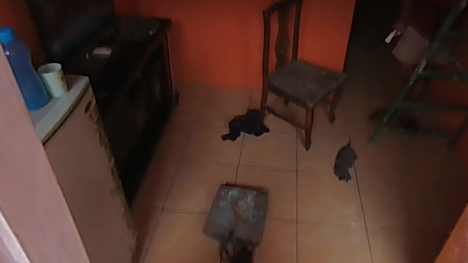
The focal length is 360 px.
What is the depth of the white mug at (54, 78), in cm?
118.2
